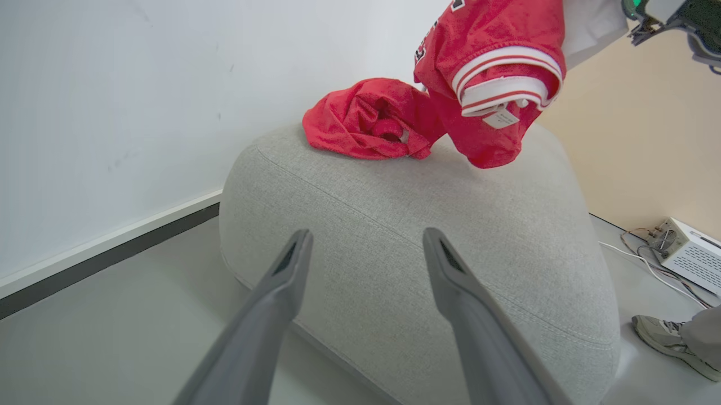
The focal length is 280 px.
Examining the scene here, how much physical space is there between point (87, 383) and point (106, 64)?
0.449m

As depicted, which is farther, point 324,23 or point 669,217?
point 669,217

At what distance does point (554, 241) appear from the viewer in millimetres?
331

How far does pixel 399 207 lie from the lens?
323 millimetres

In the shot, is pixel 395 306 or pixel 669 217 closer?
pixel 395 306

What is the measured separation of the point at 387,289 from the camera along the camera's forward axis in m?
0.305

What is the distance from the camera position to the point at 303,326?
0.401m

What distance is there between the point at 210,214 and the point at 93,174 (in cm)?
26.6

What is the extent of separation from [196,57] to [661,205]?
6.248ft

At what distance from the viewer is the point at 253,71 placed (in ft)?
1.884

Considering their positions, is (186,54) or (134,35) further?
(186,54)

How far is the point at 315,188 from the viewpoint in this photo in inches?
13.22

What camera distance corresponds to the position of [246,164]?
0.371 meters

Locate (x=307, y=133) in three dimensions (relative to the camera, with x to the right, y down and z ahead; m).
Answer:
(-0.072, -0.109, 0.370)

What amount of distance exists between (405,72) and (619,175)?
1.152m

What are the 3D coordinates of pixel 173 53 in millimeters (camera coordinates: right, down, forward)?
(-303, -261, 427)

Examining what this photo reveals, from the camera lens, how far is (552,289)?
0.283 meters
